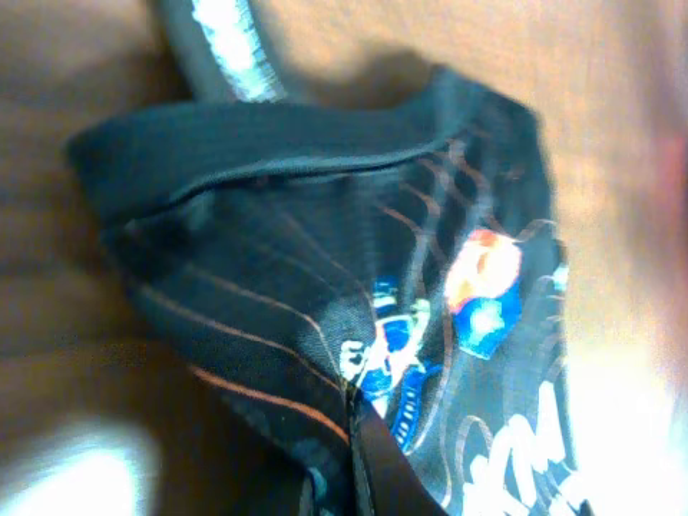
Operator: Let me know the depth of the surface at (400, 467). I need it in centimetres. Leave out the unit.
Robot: 6.6
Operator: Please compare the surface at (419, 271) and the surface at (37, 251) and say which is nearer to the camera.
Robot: surface at (37, 251)
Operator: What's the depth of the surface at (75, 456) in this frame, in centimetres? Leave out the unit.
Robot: 9.5
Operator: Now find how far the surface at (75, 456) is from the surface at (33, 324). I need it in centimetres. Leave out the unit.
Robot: 2.9
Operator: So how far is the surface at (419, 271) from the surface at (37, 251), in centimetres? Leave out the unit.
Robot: 9.6
